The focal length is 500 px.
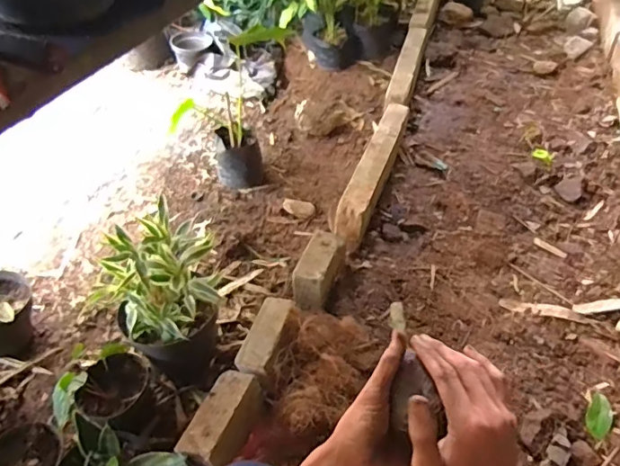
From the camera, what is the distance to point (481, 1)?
2.352 meters

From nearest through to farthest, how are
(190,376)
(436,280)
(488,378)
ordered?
(488,378) < (190,376) < (436,280)

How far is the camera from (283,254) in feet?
4.625

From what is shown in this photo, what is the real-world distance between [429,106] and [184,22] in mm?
1102

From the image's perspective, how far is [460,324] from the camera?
1198mm

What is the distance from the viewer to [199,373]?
1.136m

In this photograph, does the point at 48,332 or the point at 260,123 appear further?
the point at 260,123

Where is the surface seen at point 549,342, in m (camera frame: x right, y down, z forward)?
(0.543, 0.247, 1.137)

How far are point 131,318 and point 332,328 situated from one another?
0.415 metres

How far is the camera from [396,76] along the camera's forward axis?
1.749 metres

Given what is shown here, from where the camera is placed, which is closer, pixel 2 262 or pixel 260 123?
pixel 2 262

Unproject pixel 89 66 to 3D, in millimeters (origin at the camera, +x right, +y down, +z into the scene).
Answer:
(-311, -235, 707)

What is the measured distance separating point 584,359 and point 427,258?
433mm

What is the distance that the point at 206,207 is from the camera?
154.6 cm

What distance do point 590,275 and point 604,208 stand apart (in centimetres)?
27.1

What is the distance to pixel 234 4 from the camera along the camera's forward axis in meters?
2.142

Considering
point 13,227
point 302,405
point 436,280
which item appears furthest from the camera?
point 13,227

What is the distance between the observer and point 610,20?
6.497ft

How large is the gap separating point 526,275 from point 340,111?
94.3 centimetres

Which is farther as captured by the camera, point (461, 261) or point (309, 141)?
point (309, 141)

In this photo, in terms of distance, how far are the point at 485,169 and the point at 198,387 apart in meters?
1.082

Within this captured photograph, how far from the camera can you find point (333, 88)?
2.054 m

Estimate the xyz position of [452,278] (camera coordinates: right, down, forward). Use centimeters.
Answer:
(37.0, 11.8, 130.5)
